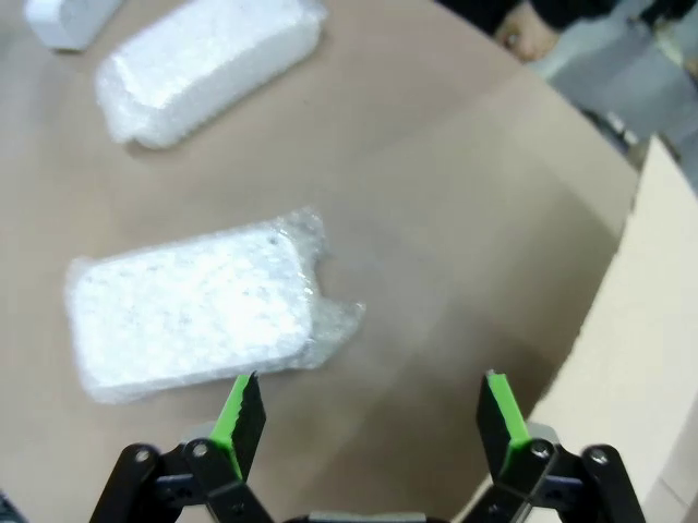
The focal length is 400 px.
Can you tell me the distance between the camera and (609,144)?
30.9cm

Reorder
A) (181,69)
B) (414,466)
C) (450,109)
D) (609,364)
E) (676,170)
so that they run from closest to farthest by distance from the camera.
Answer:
(609,364), (676,170), (181,69), (414,466), (450,109)

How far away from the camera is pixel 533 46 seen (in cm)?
43.1

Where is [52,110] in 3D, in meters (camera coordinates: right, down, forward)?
(-0.260, -0.142, 0.257)

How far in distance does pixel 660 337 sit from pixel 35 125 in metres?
0.48

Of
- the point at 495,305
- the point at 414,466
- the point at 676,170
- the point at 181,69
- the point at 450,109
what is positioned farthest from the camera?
the point at 450,109

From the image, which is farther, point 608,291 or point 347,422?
point 347,422

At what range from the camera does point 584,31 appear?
1487 millimetres

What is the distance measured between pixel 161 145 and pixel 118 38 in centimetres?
15.0

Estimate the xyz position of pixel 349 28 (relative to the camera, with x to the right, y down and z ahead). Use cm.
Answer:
(0.1, -20.8, 29.5)

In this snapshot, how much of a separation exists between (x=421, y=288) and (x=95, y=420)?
250 mm

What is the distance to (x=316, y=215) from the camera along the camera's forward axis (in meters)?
0.27

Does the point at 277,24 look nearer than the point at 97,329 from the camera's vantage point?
No

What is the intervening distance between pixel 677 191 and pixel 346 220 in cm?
21.7

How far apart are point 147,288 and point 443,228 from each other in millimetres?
196

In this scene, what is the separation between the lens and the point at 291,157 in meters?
0.27

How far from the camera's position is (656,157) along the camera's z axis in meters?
0.17

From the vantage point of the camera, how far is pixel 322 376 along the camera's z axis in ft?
0.82

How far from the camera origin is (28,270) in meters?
0.24

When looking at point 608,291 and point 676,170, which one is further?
point 676,170

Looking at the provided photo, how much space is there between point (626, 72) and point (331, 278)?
7.049 feet

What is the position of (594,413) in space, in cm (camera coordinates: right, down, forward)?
(10.7, 6.2, 14.1)

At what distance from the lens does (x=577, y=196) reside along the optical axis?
293 mm
